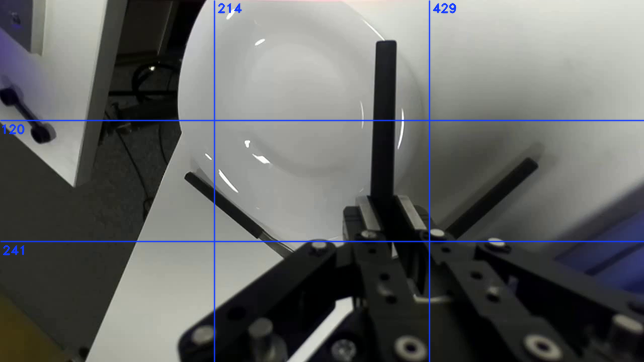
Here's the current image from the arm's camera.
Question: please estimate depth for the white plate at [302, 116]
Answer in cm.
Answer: About 31.7 cm.

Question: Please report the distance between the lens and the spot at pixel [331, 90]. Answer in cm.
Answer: About 29.6 cm.

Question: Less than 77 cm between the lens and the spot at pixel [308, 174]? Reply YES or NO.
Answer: YES.

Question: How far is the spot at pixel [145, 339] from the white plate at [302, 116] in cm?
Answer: About 57.9 cm.

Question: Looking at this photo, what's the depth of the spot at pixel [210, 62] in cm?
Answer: About 30.6 cm.

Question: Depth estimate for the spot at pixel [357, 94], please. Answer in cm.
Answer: About 28.7 cm.

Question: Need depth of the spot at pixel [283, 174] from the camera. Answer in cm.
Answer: About 35.0 cm.

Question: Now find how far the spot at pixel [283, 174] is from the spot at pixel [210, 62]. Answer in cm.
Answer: About 12.4 cm.

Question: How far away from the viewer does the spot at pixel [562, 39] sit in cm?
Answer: About 22.1 cm.

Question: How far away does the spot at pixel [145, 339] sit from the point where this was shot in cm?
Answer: About 64.9 cm.

